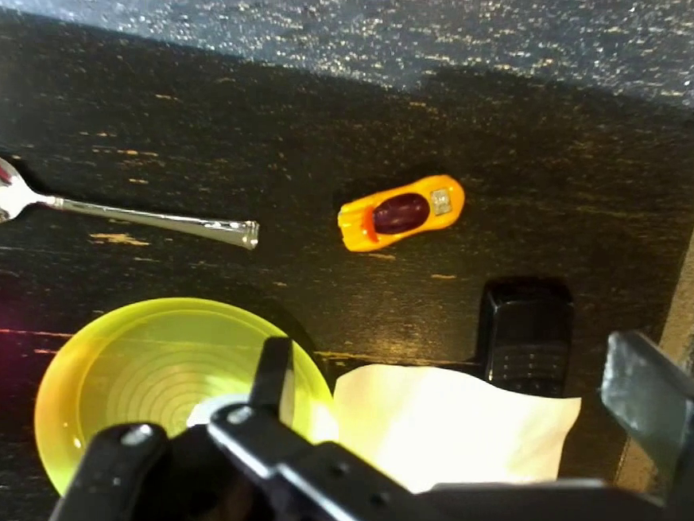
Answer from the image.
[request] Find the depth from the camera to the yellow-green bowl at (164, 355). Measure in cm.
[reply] Looks like 36.6 centimeters.
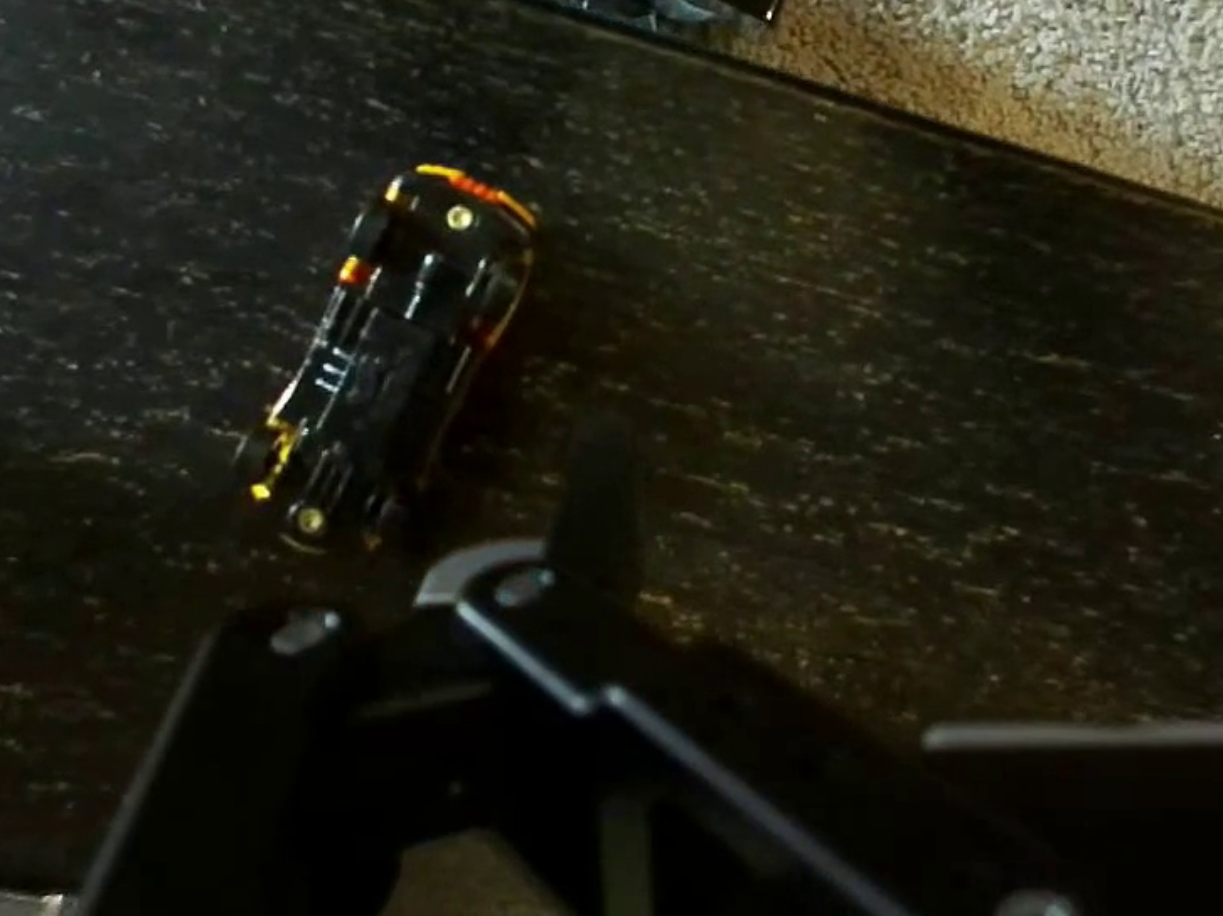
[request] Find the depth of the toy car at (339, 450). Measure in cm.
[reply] Looks like 22.2 centimeters.
